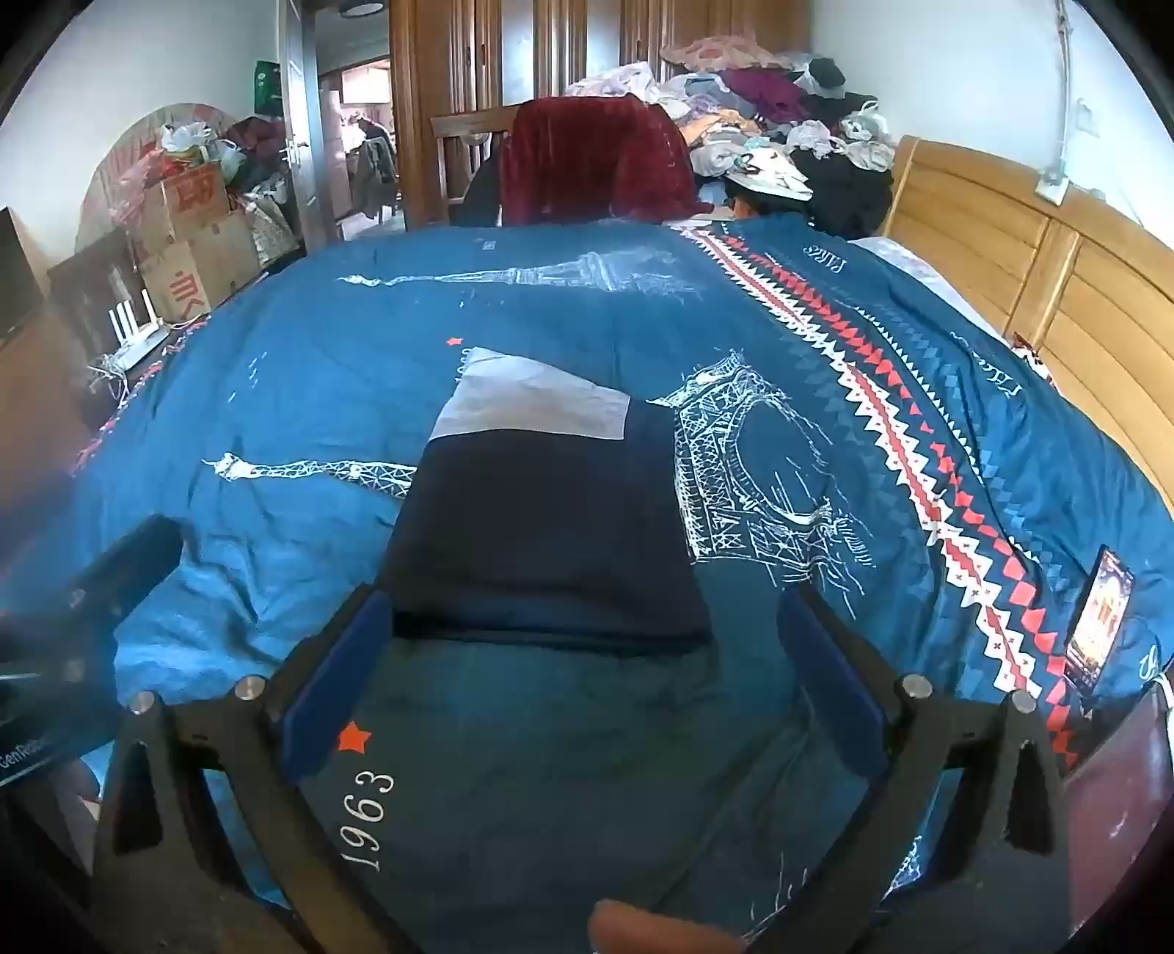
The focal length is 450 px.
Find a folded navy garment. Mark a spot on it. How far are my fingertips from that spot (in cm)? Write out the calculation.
Where the fingertips would meet: at (582, 591), depth ~ 12.9 cm
Folded navy garment: at (544, 544), depth ~ 35.7 cm
Ahead = object depth - fingertip depth = 35.7 - 12.9 = 22.8 cm
Right of the fingertips ~ -2.8 cm
Down from the fingertips ~ 2.5 cm
Distance = sqrt(ahead**2 + right**2 + down**2) = sqrt(22.8**2 + (-2.8)**2 + 2.5**2) = 23.1 cm
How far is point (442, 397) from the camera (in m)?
0.549
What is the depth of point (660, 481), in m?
0.432
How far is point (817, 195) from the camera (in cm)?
108.1
